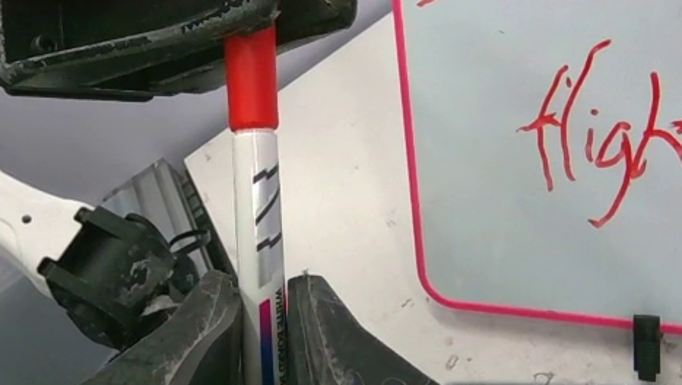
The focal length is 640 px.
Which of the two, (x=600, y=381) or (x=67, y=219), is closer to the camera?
(x=600, y=381)

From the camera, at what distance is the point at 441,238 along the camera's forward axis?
433 millimetres

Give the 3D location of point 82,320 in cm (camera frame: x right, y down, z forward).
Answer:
(-18.8, 9.3, 44.2)

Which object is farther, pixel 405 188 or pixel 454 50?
pixel 405 188

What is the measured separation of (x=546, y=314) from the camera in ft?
1.322

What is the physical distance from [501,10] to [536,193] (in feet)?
0.360

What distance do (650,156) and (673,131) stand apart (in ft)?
0.055

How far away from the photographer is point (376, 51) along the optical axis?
0.727m

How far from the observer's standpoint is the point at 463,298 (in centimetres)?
43.2

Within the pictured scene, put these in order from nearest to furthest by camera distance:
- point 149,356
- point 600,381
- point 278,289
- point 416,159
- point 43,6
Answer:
point 149,356 < point 278,289 < point 43,6 < point 600,381 < point 416,159

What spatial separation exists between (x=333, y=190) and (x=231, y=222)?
0.116 metres

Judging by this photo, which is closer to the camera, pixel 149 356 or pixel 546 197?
pixel 149 356

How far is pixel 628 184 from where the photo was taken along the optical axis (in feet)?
1.197

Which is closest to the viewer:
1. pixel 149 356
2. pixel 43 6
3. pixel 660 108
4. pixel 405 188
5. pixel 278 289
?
pixel 149 356

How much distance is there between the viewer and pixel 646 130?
0.355 metres

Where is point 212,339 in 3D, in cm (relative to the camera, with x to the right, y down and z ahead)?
(-2.0, 2.3, 9.6)

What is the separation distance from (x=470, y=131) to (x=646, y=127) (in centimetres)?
9.7

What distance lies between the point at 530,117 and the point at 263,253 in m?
0.289

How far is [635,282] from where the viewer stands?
372mm

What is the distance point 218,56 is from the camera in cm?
15.8

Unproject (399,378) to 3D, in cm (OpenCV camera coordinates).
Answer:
(0.7, 2.5, 8.4)

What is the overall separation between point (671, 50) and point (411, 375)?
31.6cm

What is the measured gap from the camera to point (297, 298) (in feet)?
0.401
